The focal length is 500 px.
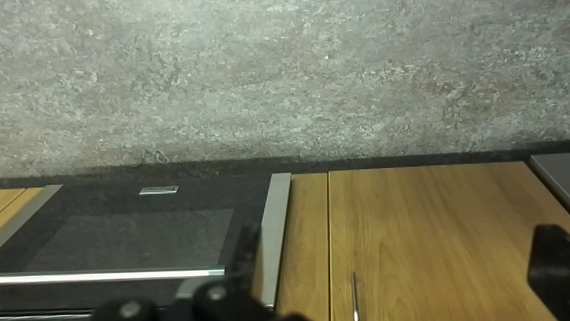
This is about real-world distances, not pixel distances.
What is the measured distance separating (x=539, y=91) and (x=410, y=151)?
0.337 meters

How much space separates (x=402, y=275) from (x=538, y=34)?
70.4cm

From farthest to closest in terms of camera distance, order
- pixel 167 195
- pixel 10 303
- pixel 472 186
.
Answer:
1. pixel 167 195
2. pixel 472 186
3. pixel 10 303

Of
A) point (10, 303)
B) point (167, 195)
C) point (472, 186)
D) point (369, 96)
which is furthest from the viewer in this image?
point (369, 96)

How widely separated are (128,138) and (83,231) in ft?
1.361

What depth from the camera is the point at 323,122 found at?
1.293 m

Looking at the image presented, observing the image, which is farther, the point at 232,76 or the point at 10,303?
the point at 232,76

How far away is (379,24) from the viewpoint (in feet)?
3.854

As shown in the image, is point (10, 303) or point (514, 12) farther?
point (514, 12)

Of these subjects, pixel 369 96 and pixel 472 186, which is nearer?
pixel 472 186

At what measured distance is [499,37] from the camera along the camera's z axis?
3.806ft

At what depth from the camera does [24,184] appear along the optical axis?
1464mm

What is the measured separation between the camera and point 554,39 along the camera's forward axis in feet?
3.770

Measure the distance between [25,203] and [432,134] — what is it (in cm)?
103.2

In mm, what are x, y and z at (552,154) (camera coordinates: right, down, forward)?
(620, -14, 1138)

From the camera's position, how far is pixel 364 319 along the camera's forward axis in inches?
28.57

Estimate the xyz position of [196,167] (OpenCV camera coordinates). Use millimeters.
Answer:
(-244, 19, 1385)

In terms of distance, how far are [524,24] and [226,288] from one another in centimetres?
121.9

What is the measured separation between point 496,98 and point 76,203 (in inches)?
40.48

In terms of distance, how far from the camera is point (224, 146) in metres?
1.349

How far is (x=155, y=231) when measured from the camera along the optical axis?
38.64 inches

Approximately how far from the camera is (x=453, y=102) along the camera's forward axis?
1.235 m

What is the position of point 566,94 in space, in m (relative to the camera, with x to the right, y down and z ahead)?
(0.684, -0.159, 1.198)
